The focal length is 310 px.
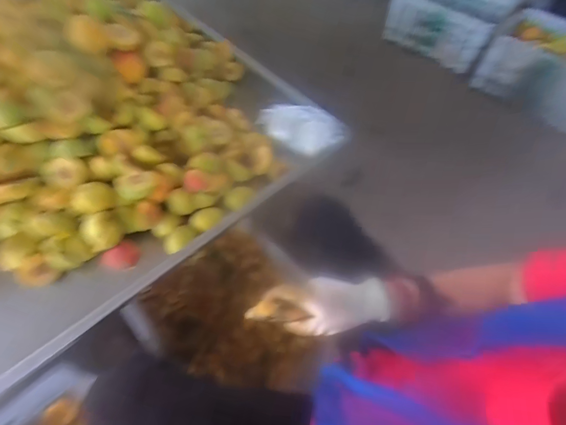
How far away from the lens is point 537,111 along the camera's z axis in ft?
4.232

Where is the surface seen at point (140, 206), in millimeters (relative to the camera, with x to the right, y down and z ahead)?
(-274, -11, 588)

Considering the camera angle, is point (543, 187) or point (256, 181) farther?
point (543, 187)

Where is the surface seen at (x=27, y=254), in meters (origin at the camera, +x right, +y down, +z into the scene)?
(-0.457, 0.076, 0.548)

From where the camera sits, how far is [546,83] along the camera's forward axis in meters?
1.289

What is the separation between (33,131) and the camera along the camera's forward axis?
562 mm

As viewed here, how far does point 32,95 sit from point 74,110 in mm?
78

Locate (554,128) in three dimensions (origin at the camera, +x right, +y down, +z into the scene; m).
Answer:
(1.143, -0.354, 1.287)

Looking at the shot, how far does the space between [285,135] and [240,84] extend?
263 millimetres

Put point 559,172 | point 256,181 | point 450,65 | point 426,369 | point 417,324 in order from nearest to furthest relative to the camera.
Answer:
1. point 426,369
2. point 417,324
3. point 256,181
4. point 559,172
5. point 450,65

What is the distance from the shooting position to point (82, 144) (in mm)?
602

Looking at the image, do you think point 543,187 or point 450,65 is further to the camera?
point 450,65

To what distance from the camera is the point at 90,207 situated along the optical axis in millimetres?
559

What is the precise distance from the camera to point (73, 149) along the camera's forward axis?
0.593 metres

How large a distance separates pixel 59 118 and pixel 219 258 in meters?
0.466

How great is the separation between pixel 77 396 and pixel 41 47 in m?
0.714

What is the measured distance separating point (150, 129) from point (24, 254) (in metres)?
0.336

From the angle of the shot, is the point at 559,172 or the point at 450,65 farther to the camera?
the point at 450,65

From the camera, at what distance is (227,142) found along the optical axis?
0.719 meters

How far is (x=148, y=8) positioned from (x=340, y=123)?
1.828ft

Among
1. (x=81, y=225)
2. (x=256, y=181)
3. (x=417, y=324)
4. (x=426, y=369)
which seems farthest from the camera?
(x=256, y=181)

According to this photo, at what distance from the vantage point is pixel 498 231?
140.4cm

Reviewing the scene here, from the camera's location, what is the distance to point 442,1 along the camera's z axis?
1528 mm
